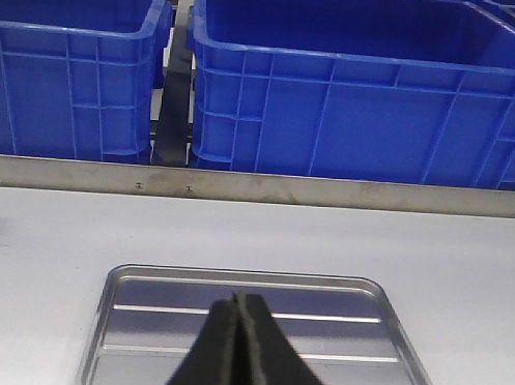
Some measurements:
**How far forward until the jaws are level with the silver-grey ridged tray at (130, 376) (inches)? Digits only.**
7.1

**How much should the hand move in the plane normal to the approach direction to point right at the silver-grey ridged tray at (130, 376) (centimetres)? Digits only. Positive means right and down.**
[-7.0, 16.1]

